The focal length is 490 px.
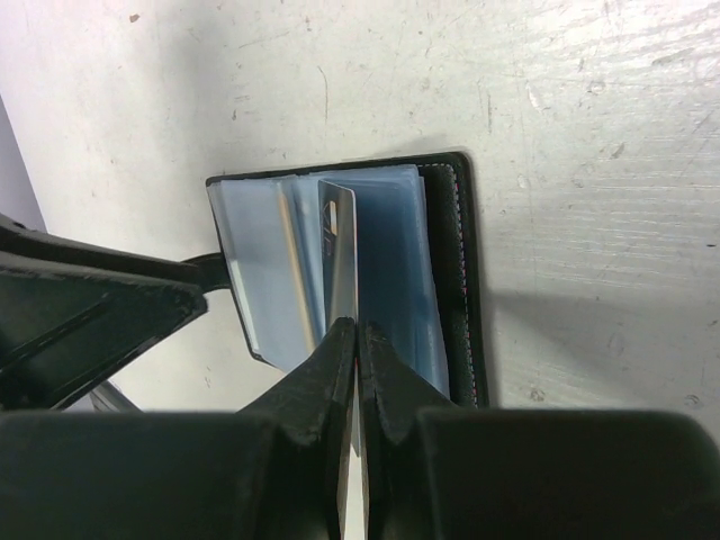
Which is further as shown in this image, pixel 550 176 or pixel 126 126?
pixel 126 126

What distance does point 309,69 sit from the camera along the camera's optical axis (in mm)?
180

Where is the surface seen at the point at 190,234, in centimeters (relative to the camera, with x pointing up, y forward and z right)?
(2.2, 29.9, -10.3)

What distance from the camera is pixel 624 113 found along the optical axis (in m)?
0.111

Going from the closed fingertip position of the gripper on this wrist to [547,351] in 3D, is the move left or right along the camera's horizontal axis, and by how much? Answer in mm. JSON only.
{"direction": "right", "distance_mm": 57}

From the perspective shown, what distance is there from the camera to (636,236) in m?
0.117

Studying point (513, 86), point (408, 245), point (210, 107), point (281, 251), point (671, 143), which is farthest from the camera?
point (210, 107)

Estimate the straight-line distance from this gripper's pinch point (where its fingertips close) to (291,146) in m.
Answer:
0.091

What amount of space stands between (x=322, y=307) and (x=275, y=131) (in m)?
0.077

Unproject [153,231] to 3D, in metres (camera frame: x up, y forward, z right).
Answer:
(0.027, 0.342, -0.144)

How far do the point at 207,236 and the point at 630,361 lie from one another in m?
0.227

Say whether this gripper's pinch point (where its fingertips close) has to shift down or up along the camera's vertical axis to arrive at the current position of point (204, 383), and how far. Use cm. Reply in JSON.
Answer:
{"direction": "down", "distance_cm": 6.6}

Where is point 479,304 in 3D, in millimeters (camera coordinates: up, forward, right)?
(-11, 156, 38)

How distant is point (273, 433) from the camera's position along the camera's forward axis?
0.115 feet

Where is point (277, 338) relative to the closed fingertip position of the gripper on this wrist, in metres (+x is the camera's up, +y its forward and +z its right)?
(-0.016, 0.093, -0.039)

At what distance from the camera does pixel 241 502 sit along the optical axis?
30 millimetres

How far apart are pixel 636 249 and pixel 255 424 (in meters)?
0.114

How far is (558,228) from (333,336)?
0.067 m

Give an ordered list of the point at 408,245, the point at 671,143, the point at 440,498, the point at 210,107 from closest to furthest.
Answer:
the point at 440,498, the point at 671,143, the point at 408,245, the point at 210,107

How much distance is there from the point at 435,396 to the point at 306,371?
0.027 m

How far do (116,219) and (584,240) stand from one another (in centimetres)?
36.9

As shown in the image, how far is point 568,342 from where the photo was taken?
0.457ft

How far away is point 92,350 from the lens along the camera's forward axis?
0.637ft

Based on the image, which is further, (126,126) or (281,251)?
(126,126)

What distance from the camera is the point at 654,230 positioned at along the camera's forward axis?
0.374ft

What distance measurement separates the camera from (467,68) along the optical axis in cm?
13.5

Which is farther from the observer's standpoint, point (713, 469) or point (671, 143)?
point (671, 143)
